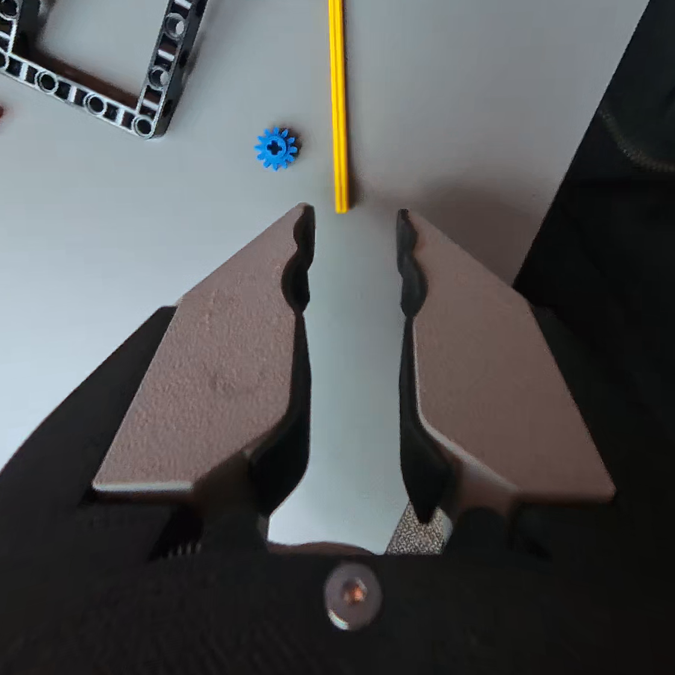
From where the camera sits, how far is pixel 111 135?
0.511 feet

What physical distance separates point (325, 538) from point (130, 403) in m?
0.131

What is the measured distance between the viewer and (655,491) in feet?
0.216

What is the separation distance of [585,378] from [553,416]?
11 millimetres

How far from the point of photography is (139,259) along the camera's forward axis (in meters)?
0.166

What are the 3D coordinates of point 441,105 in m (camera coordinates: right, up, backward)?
(0.036, 0.080, -0.154)

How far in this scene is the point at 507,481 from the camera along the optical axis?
0.068m

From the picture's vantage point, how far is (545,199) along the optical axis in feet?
0.532

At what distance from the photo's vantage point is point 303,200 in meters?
0.162

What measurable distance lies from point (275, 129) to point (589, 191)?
0.444 ft

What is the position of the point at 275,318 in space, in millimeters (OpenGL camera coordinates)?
(-12, 4, -92)

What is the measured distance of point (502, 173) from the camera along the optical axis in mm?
160

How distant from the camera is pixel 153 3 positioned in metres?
0.145

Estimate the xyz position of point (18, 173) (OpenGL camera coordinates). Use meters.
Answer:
(-0.106, 0.056, -0.159)

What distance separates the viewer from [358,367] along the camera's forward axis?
0.176 m

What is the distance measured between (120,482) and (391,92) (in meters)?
0.140
